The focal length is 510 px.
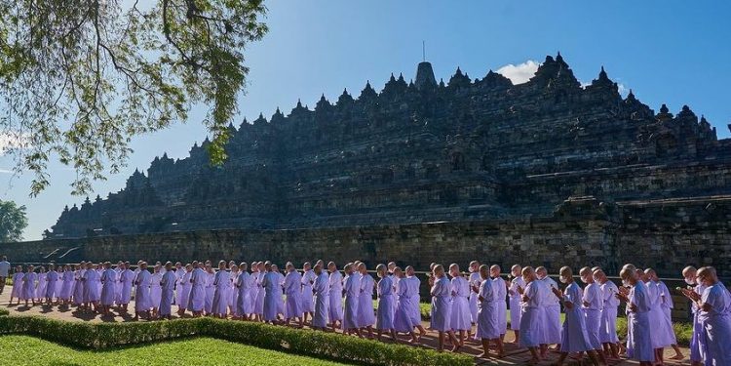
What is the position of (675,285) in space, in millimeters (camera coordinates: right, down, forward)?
(6736, 2221, 11172)

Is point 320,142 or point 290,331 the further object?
point 320,142

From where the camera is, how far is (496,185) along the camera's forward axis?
2589 centimetres

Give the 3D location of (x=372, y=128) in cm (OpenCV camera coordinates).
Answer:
(57, -427, 4025)

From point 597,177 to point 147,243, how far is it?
950 inches

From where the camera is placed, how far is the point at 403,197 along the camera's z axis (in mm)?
27969

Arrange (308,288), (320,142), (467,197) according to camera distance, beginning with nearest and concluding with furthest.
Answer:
1. (308,288)
2. (467,197)
3. (320,142)

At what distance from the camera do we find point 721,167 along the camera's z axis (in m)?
20.2

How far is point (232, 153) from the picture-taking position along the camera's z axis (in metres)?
52.9

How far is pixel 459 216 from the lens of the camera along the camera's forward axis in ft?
80.5

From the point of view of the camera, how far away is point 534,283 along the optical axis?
877cm

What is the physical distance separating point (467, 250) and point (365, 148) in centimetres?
2209

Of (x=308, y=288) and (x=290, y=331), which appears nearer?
(x=290, y=331)

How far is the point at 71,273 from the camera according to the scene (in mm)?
18531

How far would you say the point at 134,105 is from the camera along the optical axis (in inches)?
450

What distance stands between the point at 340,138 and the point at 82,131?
31.3 meters

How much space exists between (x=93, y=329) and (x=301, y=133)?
130ft

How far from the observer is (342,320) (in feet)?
38.7

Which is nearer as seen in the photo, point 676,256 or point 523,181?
point 676,256

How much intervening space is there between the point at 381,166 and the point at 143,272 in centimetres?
2042

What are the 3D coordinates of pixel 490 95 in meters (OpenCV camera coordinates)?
(8.73, -6.12, 35.91)

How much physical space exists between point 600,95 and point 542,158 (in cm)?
537

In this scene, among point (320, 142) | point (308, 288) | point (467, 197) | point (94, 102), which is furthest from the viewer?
point (320, 142)
